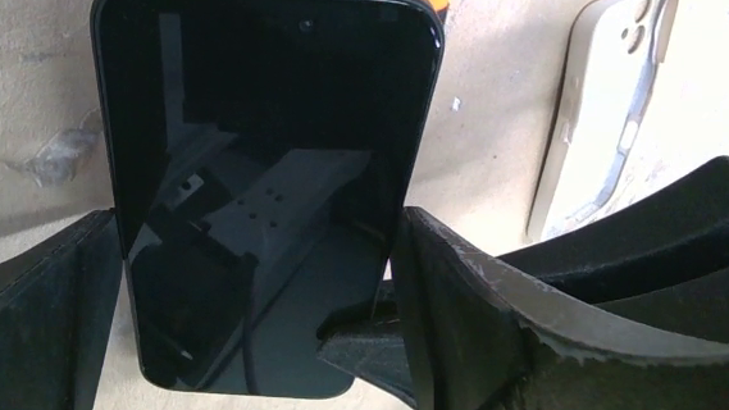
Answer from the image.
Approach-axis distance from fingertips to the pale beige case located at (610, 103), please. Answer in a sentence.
Counting only the direction the gripper points, the pale beige case located at (610, 103) is ahead of the jaw tips by 13.9 centimeters.
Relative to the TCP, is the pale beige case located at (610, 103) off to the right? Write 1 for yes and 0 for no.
1
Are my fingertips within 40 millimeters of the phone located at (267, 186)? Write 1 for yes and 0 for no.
1
